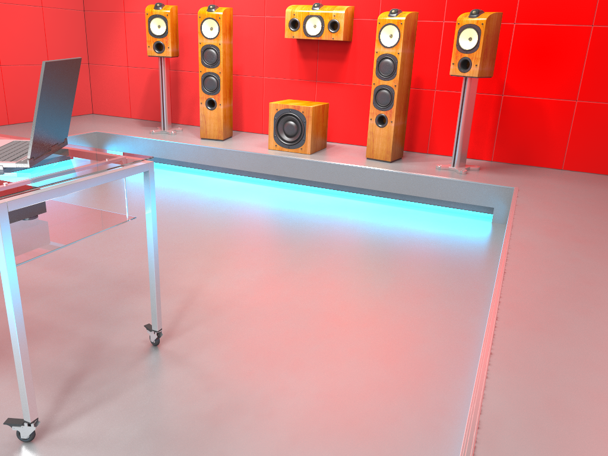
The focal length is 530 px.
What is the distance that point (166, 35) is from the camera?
452 centimetres

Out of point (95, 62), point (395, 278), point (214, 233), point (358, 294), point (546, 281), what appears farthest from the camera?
point (95, 62)

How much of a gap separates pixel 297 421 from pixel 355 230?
176 centimetres

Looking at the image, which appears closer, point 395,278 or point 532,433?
point 532,433

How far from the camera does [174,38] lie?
441cm

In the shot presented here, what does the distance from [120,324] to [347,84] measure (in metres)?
3.01

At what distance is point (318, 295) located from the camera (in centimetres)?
233

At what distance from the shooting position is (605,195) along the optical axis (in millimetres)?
3254

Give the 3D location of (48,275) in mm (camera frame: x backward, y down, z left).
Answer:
(-2392, 217, 1161)

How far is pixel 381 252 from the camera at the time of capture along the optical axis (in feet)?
9.35

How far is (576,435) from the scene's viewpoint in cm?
118

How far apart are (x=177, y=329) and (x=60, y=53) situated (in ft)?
13.4

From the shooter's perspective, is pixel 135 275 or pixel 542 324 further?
pixel 135 275

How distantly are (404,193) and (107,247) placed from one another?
76.9 inches

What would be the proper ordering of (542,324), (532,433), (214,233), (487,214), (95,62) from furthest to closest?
(95,62), (487,214), (214,233), (542,324), (532,433)

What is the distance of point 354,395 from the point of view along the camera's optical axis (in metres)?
1.67

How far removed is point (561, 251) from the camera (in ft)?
7.48

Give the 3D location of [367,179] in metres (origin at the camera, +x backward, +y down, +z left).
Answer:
(-3.70, -0.34, -0.44)

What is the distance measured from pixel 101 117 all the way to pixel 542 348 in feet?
16.0

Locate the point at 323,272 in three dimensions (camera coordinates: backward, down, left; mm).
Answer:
(-2569, 216, -94)

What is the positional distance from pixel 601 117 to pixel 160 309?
3.38 metres

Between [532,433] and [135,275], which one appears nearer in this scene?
[532,433]

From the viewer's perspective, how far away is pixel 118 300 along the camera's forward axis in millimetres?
2200
